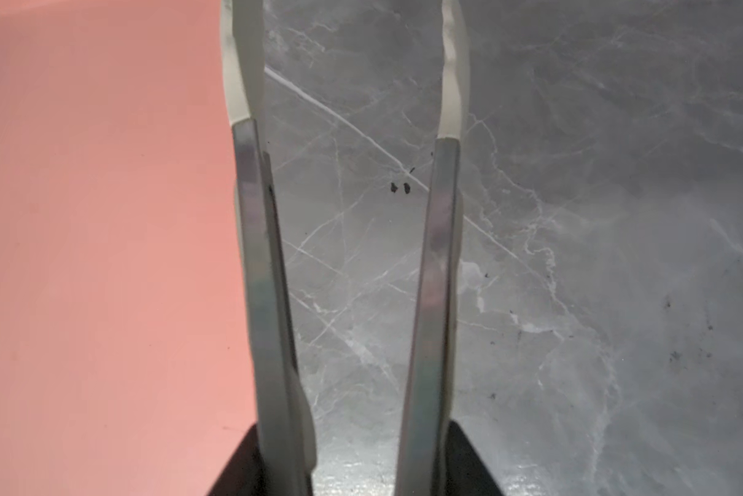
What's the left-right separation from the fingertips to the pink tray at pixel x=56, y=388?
7.1 in left

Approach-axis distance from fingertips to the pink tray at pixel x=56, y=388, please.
4.7 in

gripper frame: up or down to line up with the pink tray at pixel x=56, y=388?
down

